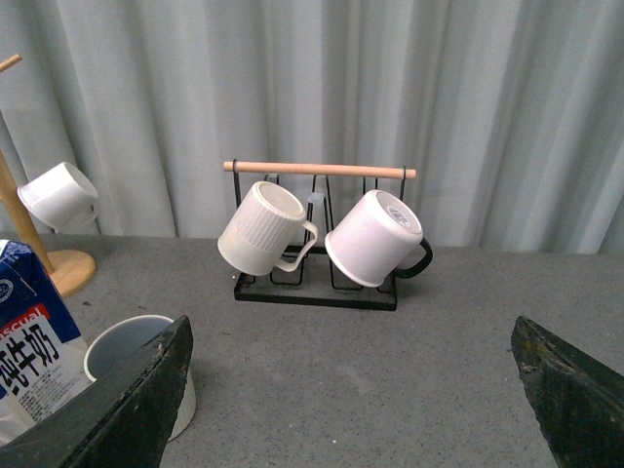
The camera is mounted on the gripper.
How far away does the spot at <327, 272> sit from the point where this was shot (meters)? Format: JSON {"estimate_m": 0.60}
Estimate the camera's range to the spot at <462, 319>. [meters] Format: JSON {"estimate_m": 0.51}
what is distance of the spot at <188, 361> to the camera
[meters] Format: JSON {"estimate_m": 0.10}
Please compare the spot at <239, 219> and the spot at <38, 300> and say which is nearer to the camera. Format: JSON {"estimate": "spot at <38, 300>"}
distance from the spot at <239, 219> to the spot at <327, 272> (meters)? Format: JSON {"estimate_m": 0.18}
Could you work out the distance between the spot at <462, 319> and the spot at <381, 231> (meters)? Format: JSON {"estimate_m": 0.18}
